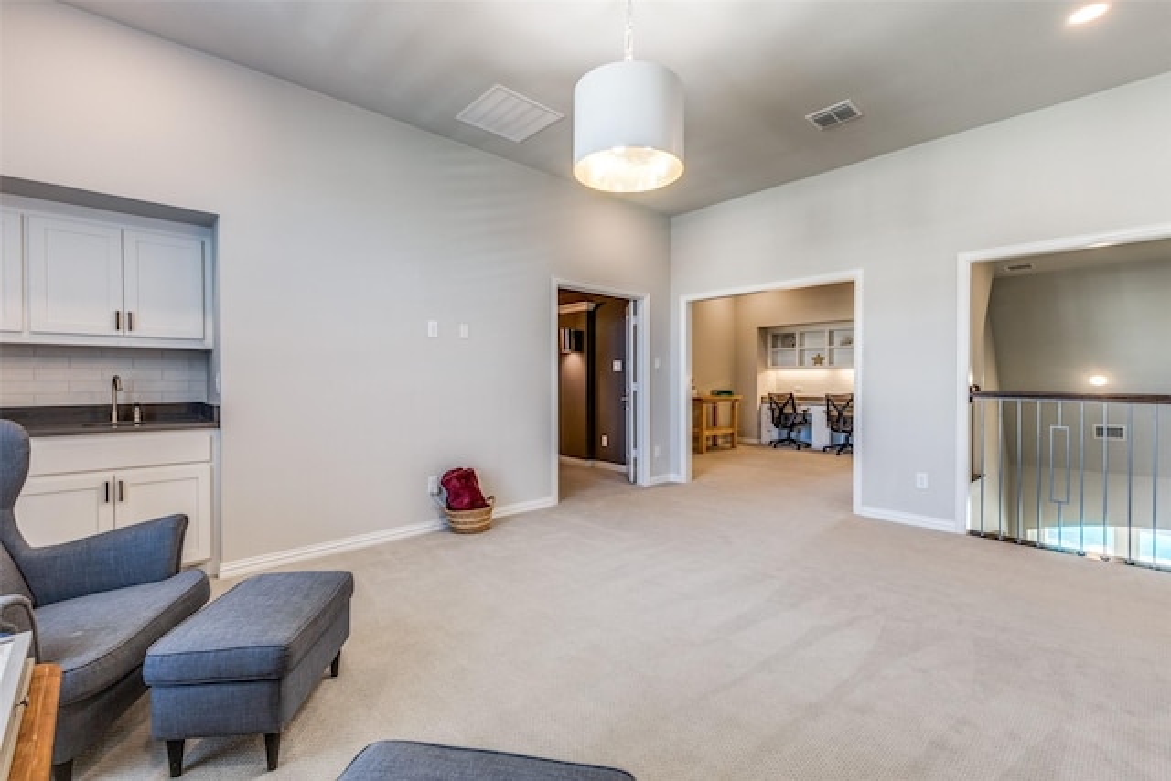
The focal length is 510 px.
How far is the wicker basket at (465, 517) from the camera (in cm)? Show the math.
Endpoints: (444, 519), (495, 507)
True size ≈ 38.1 cm
Size in the image = √((495 − 444)² + (519 − 507)²) = 52 px
Depth = focal length × true size ÷ size in the image = 510 × 38.1 ÷ 52 = 373.7 cm
